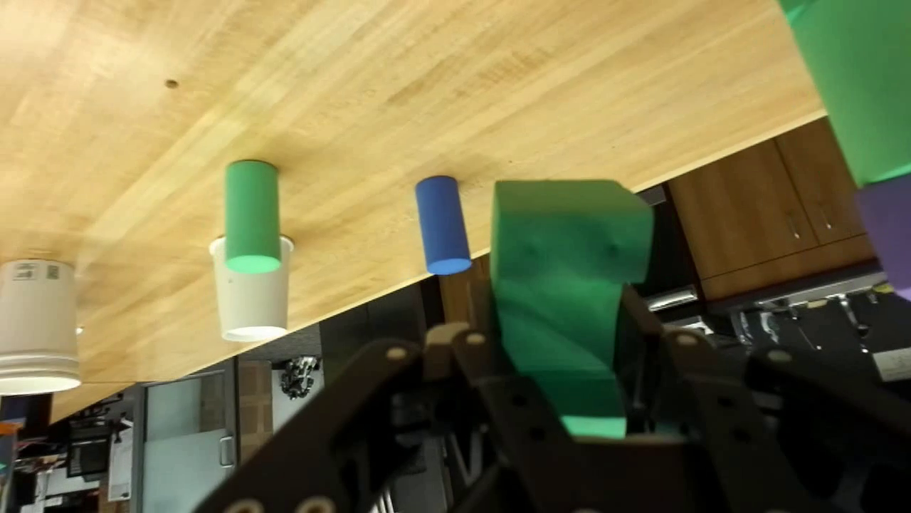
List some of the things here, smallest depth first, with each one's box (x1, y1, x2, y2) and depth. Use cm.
1. green cylinder: [225, 160, 281, 274]; 35.9 cm
2. blue cylinder: [416, 176, 471, 275]; 43.1 cm
3. white paper cup: [0, 259, 80, 395]; 44.5 cm
4. white paper cup: [209, 237, 294, 342]; 45.5 cm
5. wooden cabinet: [775, 119, 865, 244]; 195.6 cm
6. wooden cabinet: [669, 141, 818, 279]; 207.4 cm

